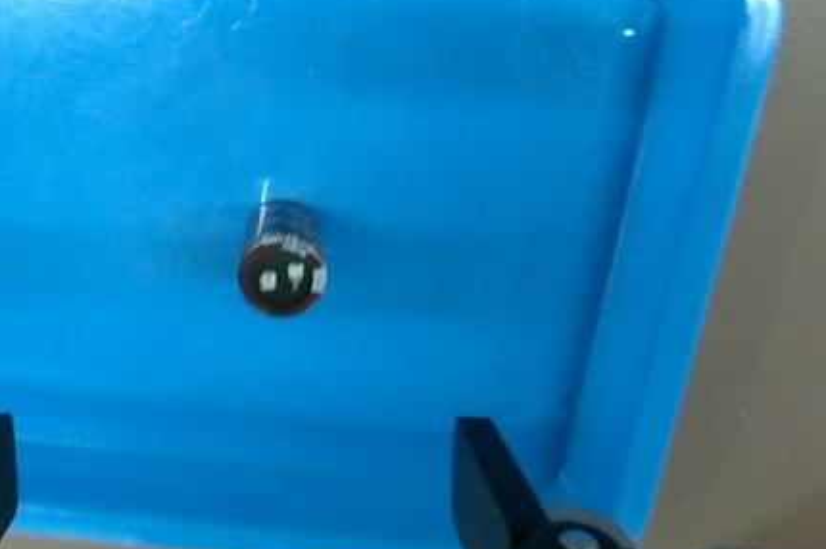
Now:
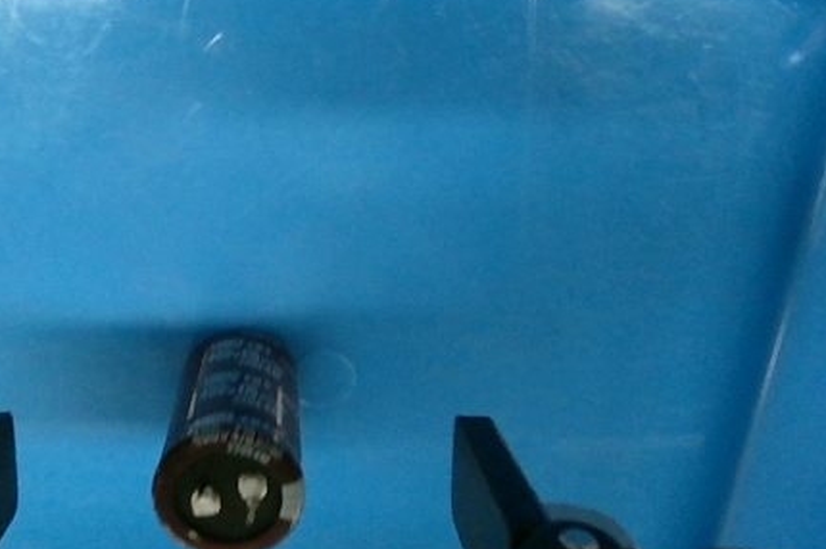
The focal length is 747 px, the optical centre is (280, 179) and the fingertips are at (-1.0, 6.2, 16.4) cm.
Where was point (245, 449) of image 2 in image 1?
[292, 247]
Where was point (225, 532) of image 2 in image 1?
[278, 300]
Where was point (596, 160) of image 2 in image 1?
[507, 96]
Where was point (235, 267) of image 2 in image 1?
[281, 161]
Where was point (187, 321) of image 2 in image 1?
[248, 196]
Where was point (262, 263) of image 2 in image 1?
[298, 158]
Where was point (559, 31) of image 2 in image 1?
[485, 14]
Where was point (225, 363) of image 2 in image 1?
[277, 211]
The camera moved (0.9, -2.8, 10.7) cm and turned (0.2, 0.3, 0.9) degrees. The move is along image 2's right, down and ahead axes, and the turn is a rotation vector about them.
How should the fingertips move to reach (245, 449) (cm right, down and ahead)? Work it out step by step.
In image 1: (292, 247)
Lens distortion: small
Corrected for the turn = (292, 247) rotated by (-0.2, -0.3, -0.9) degrees = (289, 249)
Parallax in y = 249 - 449 = -200 px
Pixels from centre = 249 - 179 = 70 px
Depth = (focal length × move down - pixels from centre × move ahead) / parallax = (747 × (-2.8) - 70 × 10.7) / (-200) = (-2091.6 - 749) / (-200) = -2840.6 / (-200) = 14.2 cm
Right of the camera = (x - centre x) × depth / focal length = (245 - 280) × 14.2 / 747 = -0.7 cm
Down from the camera = (y - centre y) × depth / focal length = (449 - 179) × 14.2 / 747 = 5.1 cm
From the fingertips = (right, down, depth) - fingertips = (-0.7, 5.1, 14.2) - (-1.0, 6.2, 16.4) = (0.3, -1.1, -2.2) cm
Between the fingers? maybe
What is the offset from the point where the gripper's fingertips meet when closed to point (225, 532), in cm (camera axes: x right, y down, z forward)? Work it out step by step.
In image 1: (278, 300)
Lens distortion: small
Corrected for the turn = (278, 300) rotated by (-0.2, -0.3, -0.9) degrees = (276, 303)
Parallax in y = 303 - 532 = -229 px
Pixels from centre = 303 - 179 = 124 px
Depth = (focal length × move down - pixels from centre × move ahead) / parallax = (747 × (-2.8) - 124 × 10.7) / (-229) = (-2091.6 - 1326.8) / (-229) = -3418.4 / (-229) = 14.9 cm
Right of the camera = (x - centre x) × depth / focal length = (225 - 280) × 14.9 / 747 = -1.1 cm
Down from the camera = (y - centre y) × depth / focal length = (532 - 179) × 14.9 / 747 = 7.0 cm
From the fingertips = (right, down, depth) - fingertips = (-1.1, 7.0, 14.9) - (-1.0, 6.2, 16.4) = (-0.1, 0.8, -1.5) cm
Between the fingers? yes
